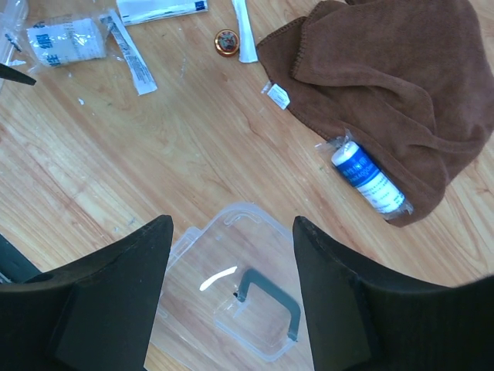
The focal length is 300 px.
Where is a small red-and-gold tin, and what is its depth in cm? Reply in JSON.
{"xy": [227, 42], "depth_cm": 30.1}
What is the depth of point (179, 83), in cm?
30.1
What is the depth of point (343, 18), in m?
0.30
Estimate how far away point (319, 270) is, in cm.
10.0
